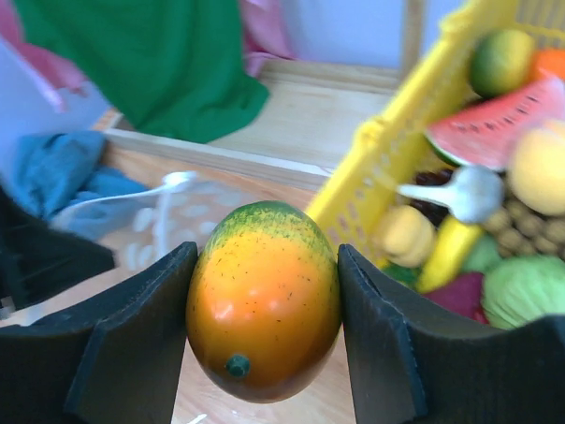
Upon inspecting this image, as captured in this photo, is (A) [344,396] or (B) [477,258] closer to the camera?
(B) [477,258]

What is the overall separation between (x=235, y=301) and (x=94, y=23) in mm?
527

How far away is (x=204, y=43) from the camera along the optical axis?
57.6 centimetres

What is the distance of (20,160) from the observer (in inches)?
27.40

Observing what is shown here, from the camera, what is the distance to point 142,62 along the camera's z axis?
0.563 m

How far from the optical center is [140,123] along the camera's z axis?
0.676 m

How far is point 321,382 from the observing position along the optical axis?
0.454m

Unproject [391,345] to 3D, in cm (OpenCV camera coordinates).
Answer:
(2.2, 2.7, 7.3)

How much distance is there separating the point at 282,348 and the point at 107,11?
1.773 ft

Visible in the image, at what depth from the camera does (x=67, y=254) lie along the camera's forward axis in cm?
29.6

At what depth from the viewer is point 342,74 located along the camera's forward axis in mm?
652

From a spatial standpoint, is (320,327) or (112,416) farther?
(320,327)

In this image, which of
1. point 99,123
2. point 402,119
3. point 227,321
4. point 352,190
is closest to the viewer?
point 227,321

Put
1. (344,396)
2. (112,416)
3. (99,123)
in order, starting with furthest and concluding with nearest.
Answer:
1. (99,123)
2. (344,396)
3. (112,416)

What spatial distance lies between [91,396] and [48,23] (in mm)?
536

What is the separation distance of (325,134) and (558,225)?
0.386 m

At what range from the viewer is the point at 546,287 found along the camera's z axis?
0.304m

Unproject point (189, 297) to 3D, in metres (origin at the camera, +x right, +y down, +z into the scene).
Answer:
(-0.030, 0.028, 0.119)

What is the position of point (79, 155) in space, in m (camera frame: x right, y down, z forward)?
(-0.357, -0.099, 0.633)

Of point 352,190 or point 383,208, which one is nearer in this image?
point 352,190

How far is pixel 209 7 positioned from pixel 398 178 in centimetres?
37.7

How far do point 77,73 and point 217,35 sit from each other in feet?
0.716

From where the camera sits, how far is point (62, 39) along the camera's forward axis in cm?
46.9
